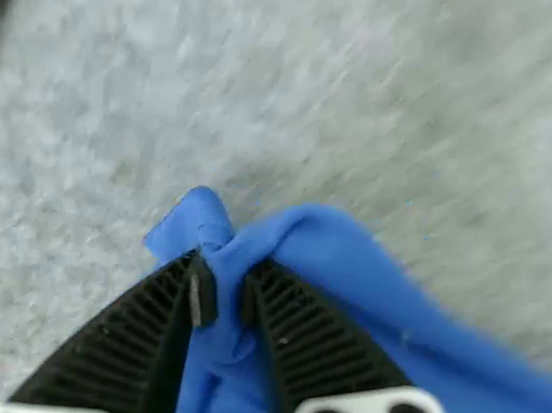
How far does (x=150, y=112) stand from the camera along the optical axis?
13.4 centimetres

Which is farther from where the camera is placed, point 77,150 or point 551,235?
point 551,235

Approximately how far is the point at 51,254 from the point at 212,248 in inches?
1.95

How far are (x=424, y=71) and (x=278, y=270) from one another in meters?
0.08

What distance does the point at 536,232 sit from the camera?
171 millimetres

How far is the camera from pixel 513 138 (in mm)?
163

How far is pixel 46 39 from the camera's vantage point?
0.12m

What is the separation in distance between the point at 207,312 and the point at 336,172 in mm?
60

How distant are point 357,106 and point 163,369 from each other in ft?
0.31

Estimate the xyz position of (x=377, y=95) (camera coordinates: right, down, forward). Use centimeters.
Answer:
(3.0, -3.3, 14.9)

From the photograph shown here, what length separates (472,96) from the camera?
15.7cm

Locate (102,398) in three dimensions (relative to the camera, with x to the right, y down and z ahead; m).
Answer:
(-0.028, 0.031, 0.080)

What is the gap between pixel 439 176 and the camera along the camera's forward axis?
6.29 inches

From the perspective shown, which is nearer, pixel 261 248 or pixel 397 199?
pixel 261 248

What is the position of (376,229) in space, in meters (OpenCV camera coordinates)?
(0.031, 0.007, 0.158)

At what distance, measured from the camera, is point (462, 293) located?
170mm

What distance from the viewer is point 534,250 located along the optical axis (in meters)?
0.17

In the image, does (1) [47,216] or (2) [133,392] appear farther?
(1) [47,216]

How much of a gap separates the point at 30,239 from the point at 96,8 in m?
0.07

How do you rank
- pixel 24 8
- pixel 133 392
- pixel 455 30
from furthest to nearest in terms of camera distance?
1. pixel 455 30
2. pixel 24 8
3. pixel 133 392

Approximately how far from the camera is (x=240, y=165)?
0.14 metres

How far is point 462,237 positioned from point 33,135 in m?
0.13

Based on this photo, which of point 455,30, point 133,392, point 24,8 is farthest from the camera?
point 455,30
